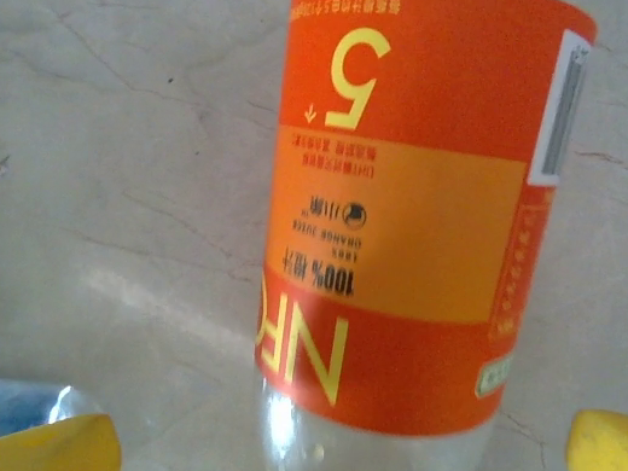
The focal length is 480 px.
Estimate the distance from the camera to the point at (461,338). Report lengths in centimeters.
The camera sees the point at (461,338) at a depth of 8.0 cm.
Of the point at (414,63) and the point at (557,295), which is a longer way from the camera?
Of the point at (414,63) and the point at (557,295), the one farther from the camera is the point at (557,295).
how far between the point at (109,70) and the point at (516,318)
Report lengths in centimeters.
The point at (516,318) lies at a distance from the point at (109,70) of about 13.3 cm.
